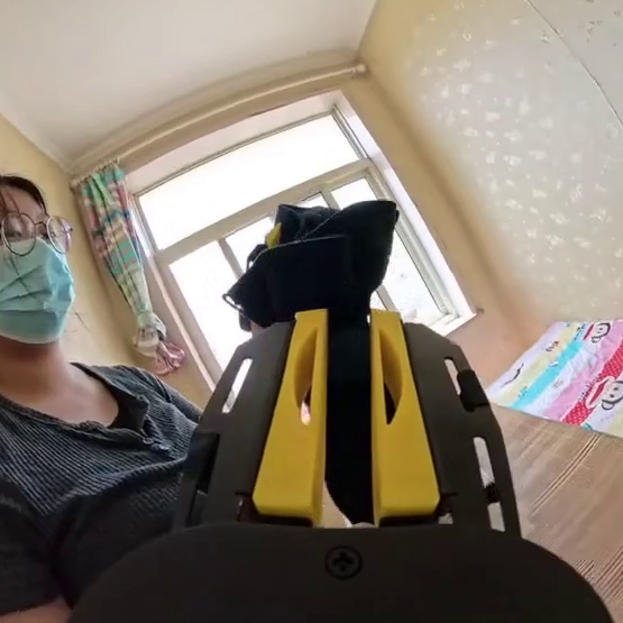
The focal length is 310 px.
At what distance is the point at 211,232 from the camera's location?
2206mm

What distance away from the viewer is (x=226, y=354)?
2122 millimetres

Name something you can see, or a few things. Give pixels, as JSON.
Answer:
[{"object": "pants", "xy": [320, 259]}]

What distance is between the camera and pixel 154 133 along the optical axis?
1918mm

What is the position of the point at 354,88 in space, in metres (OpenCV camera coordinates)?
(0.312, -1.847, 2.175)

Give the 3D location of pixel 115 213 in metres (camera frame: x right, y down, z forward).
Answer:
(-1.321, -0.647, 1.807)

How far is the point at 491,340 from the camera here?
200.0 cm

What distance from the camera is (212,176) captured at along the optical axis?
7.488 ft

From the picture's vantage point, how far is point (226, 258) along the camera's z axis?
221.7 centimetres

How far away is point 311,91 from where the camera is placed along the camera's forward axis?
212.1 centimetres

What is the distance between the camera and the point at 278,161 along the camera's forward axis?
2.33 m
